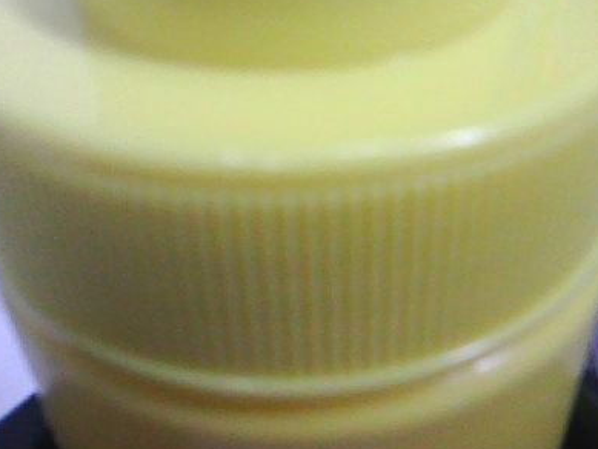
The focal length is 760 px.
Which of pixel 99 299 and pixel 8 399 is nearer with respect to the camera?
pixel 99 299

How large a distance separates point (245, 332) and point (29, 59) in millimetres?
29

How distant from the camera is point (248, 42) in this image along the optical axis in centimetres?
6.0

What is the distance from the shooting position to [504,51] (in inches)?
2.72

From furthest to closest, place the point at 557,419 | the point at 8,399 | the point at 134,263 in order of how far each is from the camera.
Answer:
1. the point at 8,399
2. the point at 557,419
3. the point at 134,263

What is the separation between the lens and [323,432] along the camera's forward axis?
0.061 m

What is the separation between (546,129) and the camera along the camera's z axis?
0.206ft

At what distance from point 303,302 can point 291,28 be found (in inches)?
0.86

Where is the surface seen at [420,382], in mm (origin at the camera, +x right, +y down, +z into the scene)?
(10, 13, 63)

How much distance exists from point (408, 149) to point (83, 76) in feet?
0.086

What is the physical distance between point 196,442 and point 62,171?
25 millimetres

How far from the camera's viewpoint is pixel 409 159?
0.053 meters

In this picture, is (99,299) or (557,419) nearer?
(99,299)

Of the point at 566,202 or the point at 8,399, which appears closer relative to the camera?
the point at 566,202

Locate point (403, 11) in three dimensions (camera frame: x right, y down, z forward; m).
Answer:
(0.009, -0.018, 0.064)

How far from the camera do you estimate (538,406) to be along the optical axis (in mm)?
74

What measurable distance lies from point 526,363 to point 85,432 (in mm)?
41

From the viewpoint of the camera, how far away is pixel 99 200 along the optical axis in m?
0.053

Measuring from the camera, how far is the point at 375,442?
0.062 meters

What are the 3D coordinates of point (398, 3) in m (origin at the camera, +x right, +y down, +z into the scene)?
(0.008, -0.019, 0.063)

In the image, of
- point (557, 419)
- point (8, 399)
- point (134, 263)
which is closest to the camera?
point (134, 263)

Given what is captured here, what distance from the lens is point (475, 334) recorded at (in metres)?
0.066
